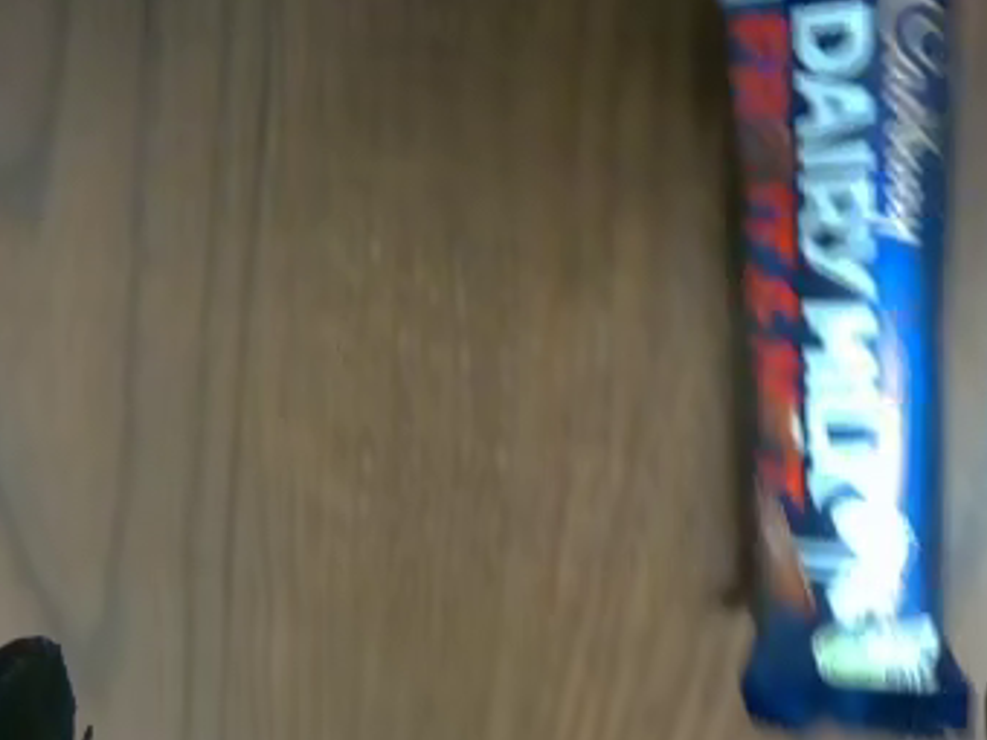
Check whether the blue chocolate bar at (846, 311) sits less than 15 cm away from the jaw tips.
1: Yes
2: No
1
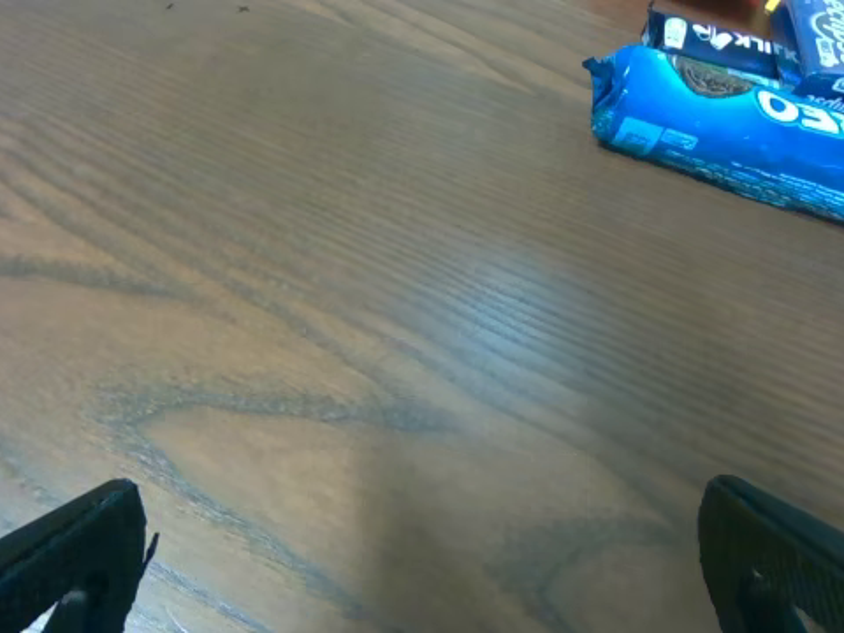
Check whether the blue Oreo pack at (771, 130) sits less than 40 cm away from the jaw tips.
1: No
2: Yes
2
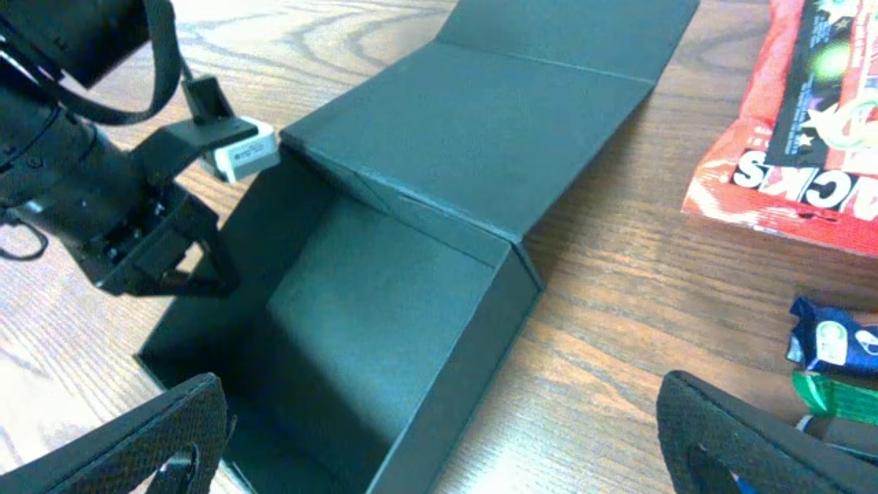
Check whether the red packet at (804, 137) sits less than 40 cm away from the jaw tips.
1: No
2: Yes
2
